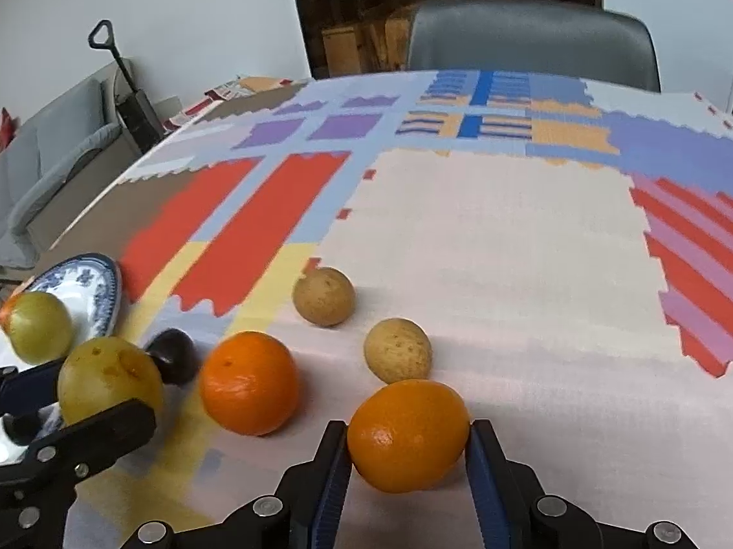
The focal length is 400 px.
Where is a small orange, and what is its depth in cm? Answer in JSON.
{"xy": [407, 432], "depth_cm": 10.4}
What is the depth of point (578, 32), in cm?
40.7
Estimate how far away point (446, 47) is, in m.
0.460
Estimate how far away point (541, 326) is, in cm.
16.9
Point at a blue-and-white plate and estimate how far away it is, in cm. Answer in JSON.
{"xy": [87, 283], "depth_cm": 22.2}
